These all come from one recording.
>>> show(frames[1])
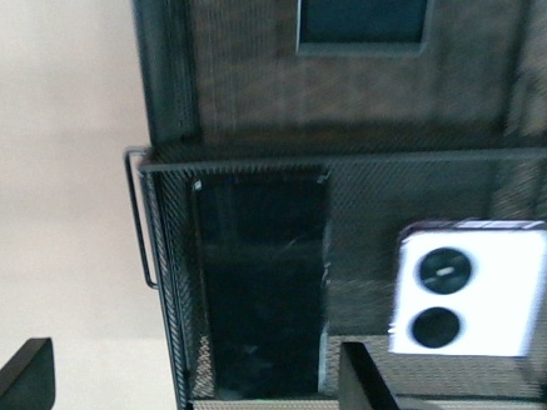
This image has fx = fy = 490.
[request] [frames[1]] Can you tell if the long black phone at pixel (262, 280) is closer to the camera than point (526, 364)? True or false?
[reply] True
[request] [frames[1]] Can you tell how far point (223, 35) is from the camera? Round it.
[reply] Point (223, 35) sits about 34 centimeters away.
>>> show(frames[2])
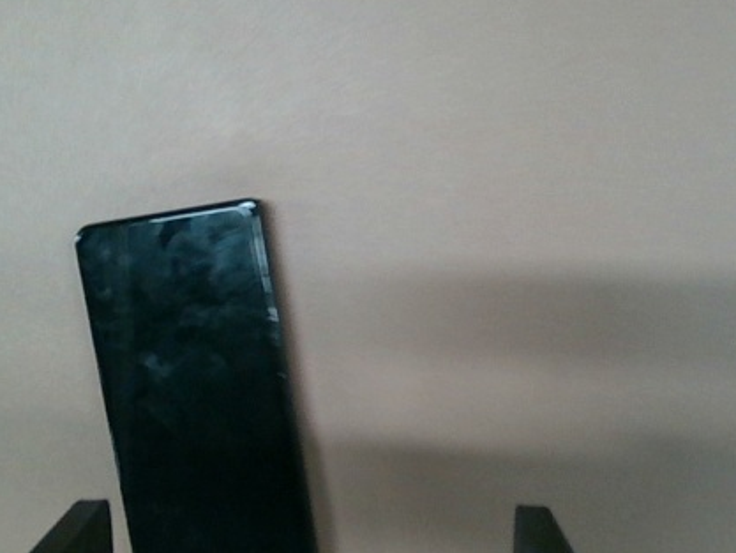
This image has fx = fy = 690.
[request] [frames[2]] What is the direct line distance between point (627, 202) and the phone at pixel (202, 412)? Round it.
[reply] That's roughly 17 centimeters.
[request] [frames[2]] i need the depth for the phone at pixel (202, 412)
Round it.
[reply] The depth is 26 centimeters.
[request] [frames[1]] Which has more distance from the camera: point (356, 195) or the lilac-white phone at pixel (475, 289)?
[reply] It would be point (356, 195).
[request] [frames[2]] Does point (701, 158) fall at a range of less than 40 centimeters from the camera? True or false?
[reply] True
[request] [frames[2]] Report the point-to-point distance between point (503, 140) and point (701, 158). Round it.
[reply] Straight line: 7 centimeters.
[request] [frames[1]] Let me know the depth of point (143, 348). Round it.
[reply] Approximately 49 centimeters.
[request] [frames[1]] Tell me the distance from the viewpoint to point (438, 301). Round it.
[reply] Roughly 29 centimeters from the viewpoint.
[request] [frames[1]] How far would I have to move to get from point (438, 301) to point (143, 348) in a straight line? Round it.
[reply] approx 31 centimeters
